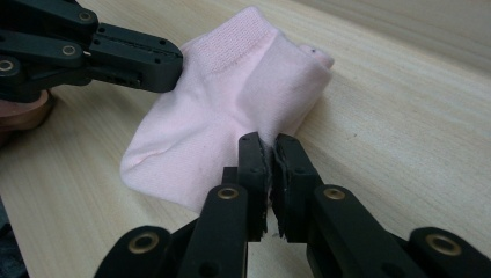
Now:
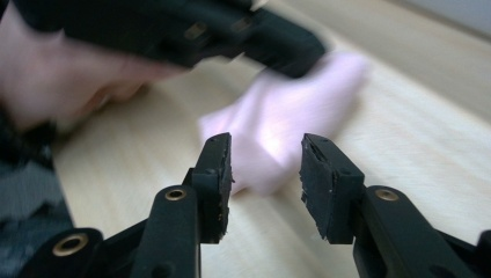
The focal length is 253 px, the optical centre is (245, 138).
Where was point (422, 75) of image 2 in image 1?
[377, 23]
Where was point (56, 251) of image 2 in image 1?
on the gripper
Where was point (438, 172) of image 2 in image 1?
[404, 122]
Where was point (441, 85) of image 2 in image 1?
[398, 30]
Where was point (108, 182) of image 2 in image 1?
[52, 188]
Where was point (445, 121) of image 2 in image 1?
[406, 67]
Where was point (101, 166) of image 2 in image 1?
[45, 171]
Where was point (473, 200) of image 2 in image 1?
[443, 148]
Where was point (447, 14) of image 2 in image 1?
out of view
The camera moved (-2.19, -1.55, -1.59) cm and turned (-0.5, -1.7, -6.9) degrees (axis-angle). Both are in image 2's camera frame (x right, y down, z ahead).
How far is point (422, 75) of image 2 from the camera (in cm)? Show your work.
Same point in image 1: (377, 23)
Lens distortion: small
Without the rotation = (377, 23) rotated by (0.5, 1.7, 6.9) degrees = (401, 36)
Shift in y = 36 - 75 = -39 px
Pixels from centre = 36 - 138 = -102 px
Depth = (focal length * move down - pixels from centre * move ahead) / shift = (253 * (-1.55) - (-102) * (-1.59)) / (-39) = (-392.15 - 162.18) / (-39) = -554.33 / (-39) = 14.2 cm
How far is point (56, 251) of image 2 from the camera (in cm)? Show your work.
Same point in image 1: it moves with the camera, so can't triangulate
Estimated depth ~ 5.3 cm
